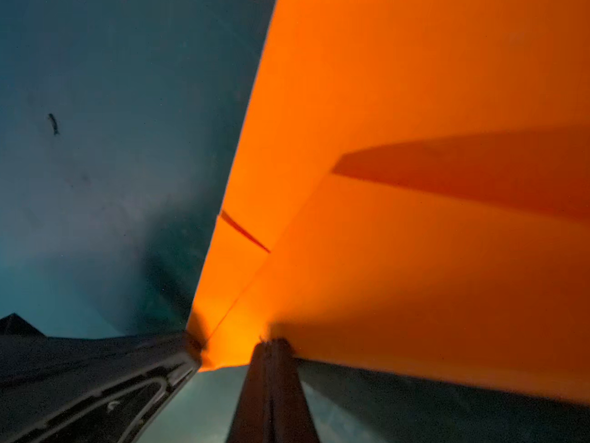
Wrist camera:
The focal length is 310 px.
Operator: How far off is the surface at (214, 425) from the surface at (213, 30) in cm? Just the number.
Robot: 15.1
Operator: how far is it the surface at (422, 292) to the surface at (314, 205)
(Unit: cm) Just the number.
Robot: 2.8
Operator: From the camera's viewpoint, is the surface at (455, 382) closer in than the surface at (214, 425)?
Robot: yes
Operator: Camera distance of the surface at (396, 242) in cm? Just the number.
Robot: 6.6
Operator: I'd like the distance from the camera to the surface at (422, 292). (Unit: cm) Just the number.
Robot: 6.8
